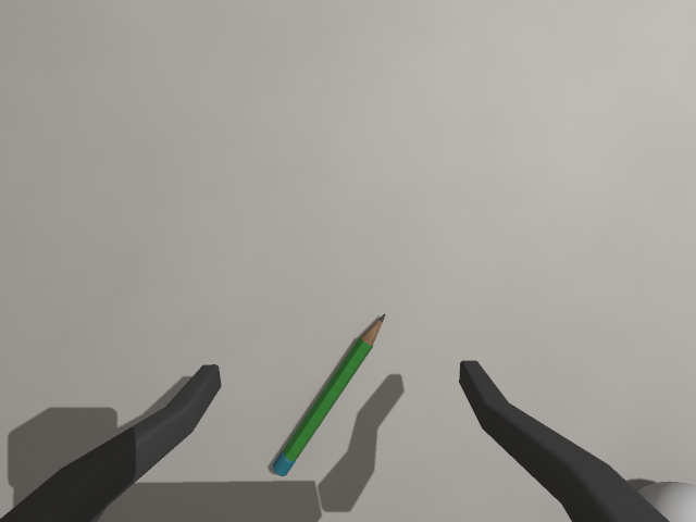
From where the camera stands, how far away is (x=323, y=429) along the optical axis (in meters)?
0.201

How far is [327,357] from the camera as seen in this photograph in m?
0.199

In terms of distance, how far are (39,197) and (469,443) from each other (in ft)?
0.925

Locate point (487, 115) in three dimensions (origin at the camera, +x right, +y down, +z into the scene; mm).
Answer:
(79, -82, 196)

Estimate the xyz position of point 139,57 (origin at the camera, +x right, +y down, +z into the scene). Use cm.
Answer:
(-11.5, -11.3, 19.1)

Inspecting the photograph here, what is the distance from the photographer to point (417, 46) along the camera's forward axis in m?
0.194

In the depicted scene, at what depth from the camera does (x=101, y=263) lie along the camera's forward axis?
0.195 meters

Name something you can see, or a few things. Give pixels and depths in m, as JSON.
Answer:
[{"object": "pencil", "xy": [326, 399], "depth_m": 0.191}]

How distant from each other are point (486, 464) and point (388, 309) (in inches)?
4.29

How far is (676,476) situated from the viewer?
206 millimetres

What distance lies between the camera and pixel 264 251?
0.645 feet

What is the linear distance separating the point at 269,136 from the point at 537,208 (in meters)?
0.158

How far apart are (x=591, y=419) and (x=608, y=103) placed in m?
0.183

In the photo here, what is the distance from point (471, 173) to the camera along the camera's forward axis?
197 millimetres

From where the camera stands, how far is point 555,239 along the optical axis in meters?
0.199
